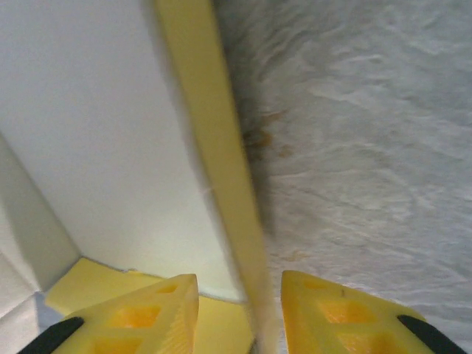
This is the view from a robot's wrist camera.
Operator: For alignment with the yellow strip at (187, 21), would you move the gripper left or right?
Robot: left
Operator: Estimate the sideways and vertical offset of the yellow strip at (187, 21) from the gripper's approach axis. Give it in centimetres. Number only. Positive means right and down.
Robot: -1.2, -7.6
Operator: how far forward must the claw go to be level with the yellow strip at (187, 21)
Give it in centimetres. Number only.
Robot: 0.6
